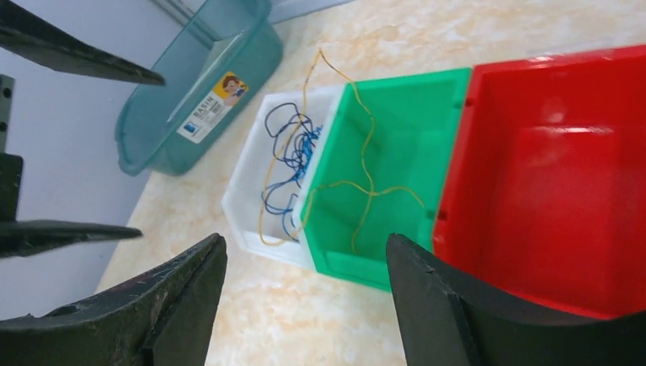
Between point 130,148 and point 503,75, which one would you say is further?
point 130,148

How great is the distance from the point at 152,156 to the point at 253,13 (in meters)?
0.307

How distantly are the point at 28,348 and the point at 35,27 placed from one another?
0.619ft

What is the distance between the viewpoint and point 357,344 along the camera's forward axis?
0.326 meters

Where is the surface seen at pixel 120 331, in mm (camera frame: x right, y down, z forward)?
(-38, 27, 66)

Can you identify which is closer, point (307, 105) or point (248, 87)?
point (307, 105)

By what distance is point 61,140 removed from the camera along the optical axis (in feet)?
2.104

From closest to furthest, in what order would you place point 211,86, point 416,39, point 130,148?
point 416,39 → point 211,86 → point 130,148

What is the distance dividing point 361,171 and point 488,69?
0.488 feet

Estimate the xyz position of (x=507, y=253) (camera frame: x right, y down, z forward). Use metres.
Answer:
(0.145, 0.055, 0.285)

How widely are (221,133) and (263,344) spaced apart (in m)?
0.357

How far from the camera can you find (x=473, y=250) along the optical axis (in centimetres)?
28.2

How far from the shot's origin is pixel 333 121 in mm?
350

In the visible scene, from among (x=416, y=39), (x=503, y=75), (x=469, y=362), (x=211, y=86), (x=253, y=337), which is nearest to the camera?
(x=469, y=362)

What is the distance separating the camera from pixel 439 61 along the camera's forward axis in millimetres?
408

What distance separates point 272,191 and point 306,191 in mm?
107

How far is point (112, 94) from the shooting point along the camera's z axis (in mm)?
699

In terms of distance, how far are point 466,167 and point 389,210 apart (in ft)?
0.384

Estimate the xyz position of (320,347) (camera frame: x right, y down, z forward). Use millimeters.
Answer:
(-2, 158, 346)

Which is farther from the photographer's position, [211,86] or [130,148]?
[130,148]

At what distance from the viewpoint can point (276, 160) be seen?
435mm

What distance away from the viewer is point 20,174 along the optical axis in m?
0.216

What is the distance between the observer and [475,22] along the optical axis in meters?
0.401
